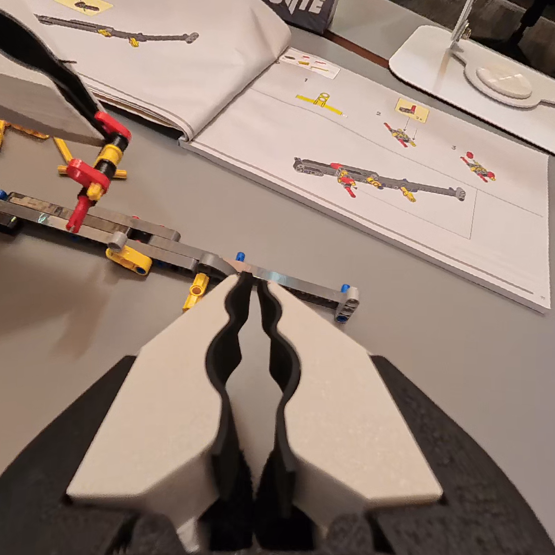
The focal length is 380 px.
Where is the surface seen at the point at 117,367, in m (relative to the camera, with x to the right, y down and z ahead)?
(-0.039, 0.023, 0.088)

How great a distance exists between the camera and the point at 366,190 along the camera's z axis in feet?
0.947

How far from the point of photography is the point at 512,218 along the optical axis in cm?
31.0

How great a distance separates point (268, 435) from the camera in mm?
166

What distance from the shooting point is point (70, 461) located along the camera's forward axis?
0.210ft

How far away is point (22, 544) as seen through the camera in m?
0.051

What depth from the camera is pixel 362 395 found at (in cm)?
8.2

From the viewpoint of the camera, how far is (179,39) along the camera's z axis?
337 mm

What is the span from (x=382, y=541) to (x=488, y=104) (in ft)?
1.515

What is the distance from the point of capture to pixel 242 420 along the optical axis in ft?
0.551

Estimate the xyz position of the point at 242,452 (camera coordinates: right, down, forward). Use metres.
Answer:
(-0.016, 0.079, 0.159)

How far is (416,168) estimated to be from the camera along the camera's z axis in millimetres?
321

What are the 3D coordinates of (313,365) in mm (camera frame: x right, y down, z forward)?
(8, 22, 91)
